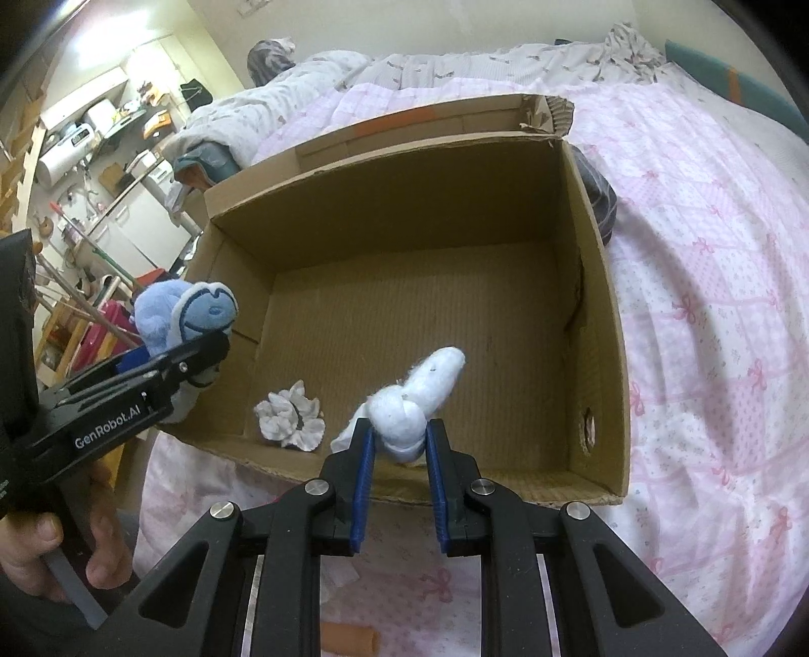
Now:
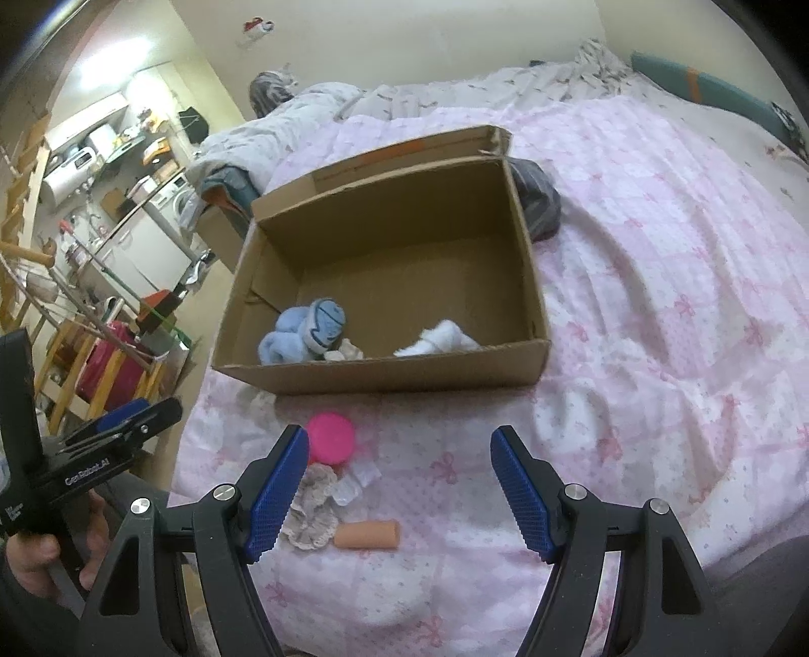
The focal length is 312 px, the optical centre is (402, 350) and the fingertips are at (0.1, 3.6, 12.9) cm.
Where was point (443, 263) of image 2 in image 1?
[456, 278]
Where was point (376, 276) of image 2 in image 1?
[365, 290]
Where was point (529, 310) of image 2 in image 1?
[581, 375]
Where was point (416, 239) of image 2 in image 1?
[421, 241]
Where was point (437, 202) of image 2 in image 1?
[455, 193]
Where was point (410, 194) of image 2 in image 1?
[415, 180]
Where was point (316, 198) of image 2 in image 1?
[291, 181]
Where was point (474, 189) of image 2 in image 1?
[508, 176]
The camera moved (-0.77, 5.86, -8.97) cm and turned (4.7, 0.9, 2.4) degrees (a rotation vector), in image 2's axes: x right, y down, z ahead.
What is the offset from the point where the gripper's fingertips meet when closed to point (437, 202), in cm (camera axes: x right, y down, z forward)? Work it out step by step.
Same point in image 1: (455, 193)
Lens distortion: too large to triangulate
Depth ~ 28.6 cm
Right of the camera ~ 3.5 cm
Down from the camera ~ -14.9 cm
From the fingertips = (right, down, depth) - fingertips = (3.5, -14.9, 28.6) - (0.1, 3.6, 12.9) = (3.4, -18.5, 15.7) cm
Would closing now pinch that exact spot? no
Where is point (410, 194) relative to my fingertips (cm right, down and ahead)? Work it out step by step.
Same point in image 1: (415, 180)
Lens distortion: too large to triangulate
Depth ~ 27.9 cm
Right of the camera ~ 0.8 cm
Down from the camera ~ -15.3 cm
From the fingertips = (right, down, depth) - fingertips = (0.8, -15.3, 27.9) - (0.1, 3.6, 12.9) = (0.7, -18.9, 15.0) cm
Would closing now pinch that exact spot? no
